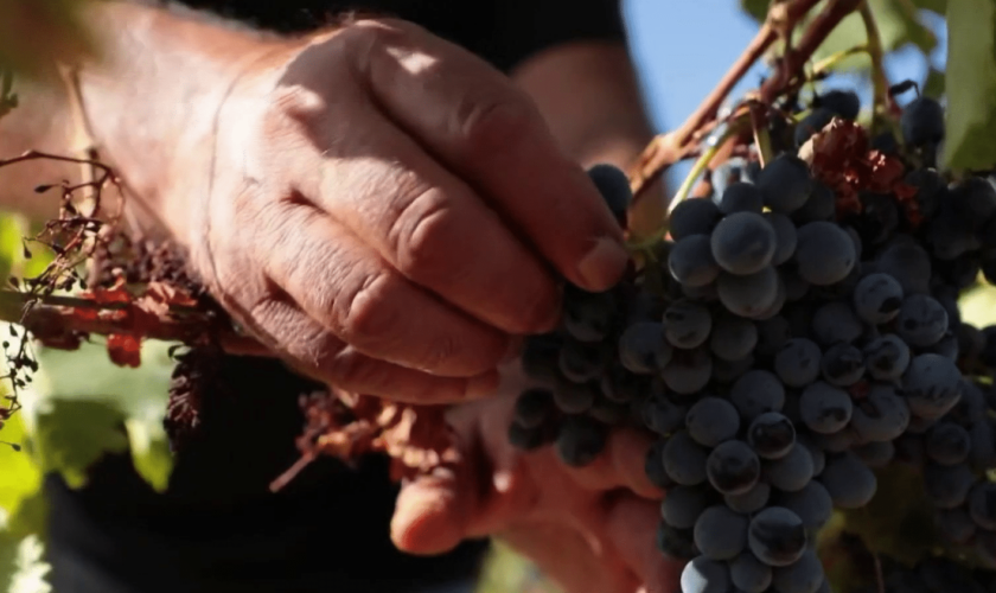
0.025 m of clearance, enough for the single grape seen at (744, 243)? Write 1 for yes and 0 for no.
1

